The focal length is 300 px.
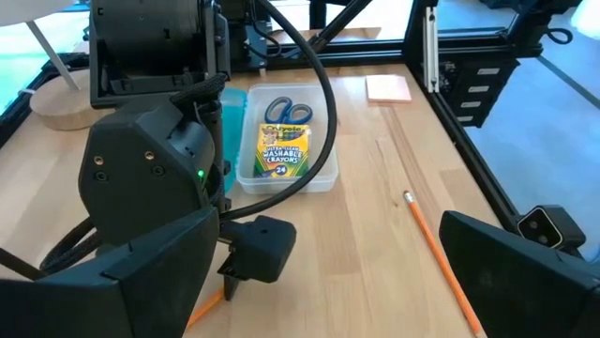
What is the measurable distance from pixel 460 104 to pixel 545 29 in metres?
0.203

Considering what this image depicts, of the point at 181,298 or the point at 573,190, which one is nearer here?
the point at 181,298

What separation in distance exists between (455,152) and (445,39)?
331 mm

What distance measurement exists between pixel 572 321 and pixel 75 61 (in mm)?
813

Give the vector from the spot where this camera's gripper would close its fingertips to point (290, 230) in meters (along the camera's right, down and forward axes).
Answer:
(-0.022, 0.035, 0.170)

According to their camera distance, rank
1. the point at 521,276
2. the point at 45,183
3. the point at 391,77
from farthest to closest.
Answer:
1. the point at 391,77
2. the point at 45,183
3. the point at 521,276

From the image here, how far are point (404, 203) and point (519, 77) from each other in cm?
229.3

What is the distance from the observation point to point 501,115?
1804 millimetres

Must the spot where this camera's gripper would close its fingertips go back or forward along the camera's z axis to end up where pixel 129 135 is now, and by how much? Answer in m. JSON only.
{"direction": "forward", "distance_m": 0.037}

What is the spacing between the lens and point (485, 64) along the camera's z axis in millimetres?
640

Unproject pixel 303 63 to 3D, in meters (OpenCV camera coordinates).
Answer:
(0.001, -0.220, 0.616)

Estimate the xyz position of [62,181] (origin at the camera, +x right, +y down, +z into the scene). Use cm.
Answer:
(-34.3, 1.4, 42.8)

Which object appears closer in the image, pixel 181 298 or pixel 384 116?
pixel 181 298

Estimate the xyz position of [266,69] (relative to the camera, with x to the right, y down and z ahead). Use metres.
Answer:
(-0.073, -0.208, 0.614)

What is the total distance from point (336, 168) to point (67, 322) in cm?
37.2

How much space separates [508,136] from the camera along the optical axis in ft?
5.491

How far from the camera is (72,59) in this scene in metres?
0.625

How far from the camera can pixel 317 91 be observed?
0.554 meters

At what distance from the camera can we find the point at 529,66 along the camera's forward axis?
2.194 metres

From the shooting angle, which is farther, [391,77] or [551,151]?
[551,151]

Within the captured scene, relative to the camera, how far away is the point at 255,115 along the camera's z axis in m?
0.516

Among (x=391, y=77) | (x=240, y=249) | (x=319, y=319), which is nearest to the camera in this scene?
(x=240, y=249)

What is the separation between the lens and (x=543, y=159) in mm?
1556

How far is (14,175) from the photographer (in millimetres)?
436

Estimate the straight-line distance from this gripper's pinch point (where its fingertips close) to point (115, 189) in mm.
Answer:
119

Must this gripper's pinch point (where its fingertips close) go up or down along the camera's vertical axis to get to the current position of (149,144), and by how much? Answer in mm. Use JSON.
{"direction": "up", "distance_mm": 33}

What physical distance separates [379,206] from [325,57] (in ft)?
1.185
